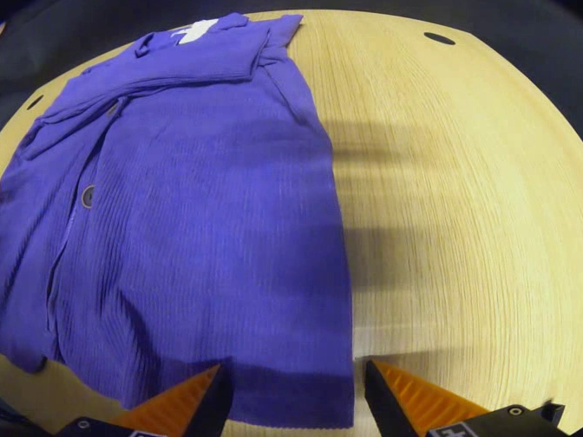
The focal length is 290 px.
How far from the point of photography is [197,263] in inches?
6.01

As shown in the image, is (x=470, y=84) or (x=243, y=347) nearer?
(x=243, y=347)

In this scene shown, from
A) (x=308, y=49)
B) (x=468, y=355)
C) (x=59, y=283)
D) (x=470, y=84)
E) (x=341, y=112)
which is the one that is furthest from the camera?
(x=308, y=49)

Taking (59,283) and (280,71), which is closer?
(59,283)

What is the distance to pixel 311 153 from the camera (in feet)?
0.60

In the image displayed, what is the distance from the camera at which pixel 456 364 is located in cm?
11.9

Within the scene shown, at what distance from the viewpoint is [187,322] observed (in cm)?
13.8

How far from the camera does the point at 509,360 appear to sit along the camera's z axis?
0.11 metres

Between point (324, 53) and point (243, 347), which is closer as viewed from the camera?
point (243, 347)

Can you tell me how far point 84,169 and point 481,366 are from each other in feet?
1.11

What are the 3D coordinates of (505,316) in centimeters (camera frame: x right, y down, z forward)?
(13.7, 6.3, 12.8)

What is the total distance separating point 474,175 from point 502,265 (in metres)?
0.08

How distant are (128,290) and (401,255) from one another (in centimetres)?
16.7

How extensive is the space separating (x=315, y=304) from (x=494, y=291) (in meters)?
0.12

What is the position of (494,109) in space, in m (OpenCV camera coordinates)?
(0.213, -0.144, 0.219)

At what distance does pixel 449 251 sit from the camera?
0.15 m

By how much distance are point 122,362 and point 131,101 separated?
0.27 metres

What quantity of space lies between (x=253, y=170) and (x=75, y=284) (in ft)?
0.51

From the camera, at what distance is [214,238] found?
0.16 metres

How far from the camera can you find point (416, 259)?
0.497 ft

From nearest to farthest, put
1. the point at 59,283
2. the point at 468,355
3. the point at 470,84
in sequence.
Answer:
the point at 468,355, the point at 59,283, the point at 470,84

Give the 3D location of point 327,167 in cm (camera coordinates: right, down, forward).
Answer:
(2.3, -3.8, 17.9)

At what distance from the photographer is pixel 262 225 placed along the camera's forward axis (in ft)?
0.53
